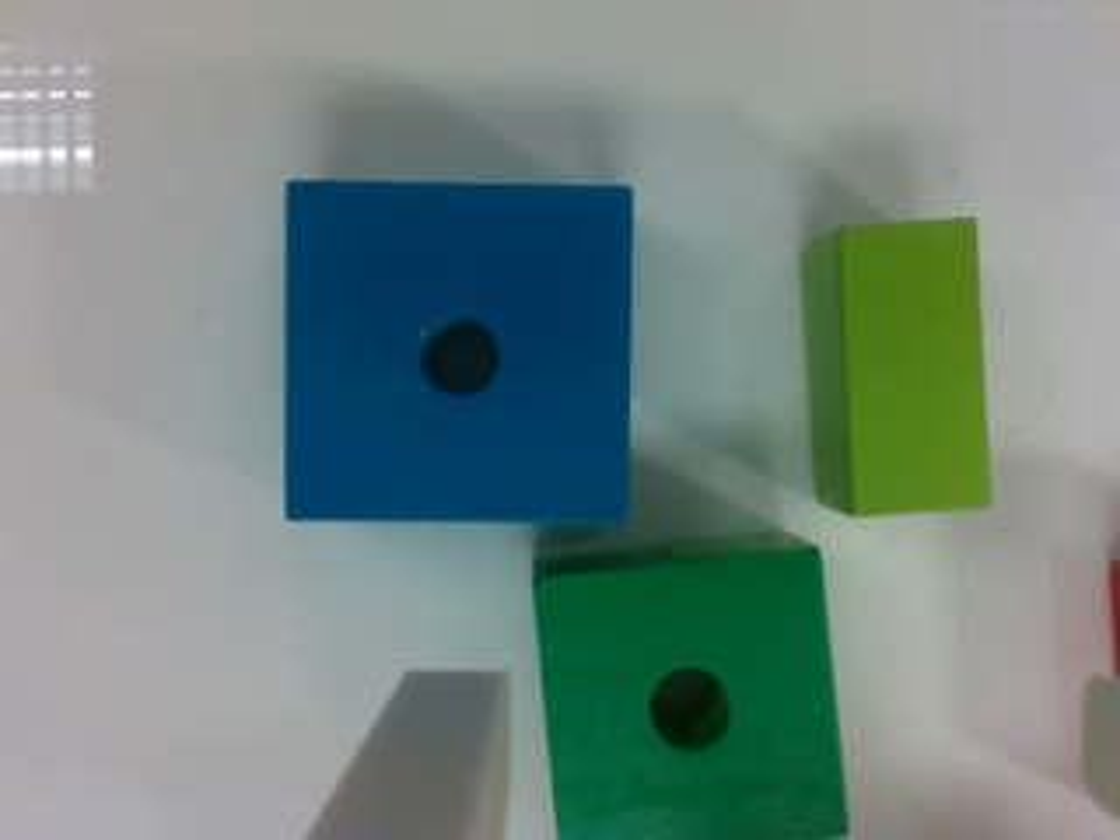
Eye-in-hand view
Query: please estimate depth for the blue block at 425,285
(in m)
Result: 0.217
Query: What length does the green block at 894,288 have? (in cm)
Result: 5.9
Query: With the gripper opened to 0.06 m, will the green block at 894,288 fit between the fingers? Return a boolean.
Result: True
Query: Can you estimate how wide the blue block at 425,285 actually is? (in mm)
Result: 69
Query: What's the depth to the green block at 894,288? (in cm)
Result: 22.0
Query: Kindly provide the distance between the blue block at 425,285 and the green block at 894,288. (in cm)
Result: 9.5
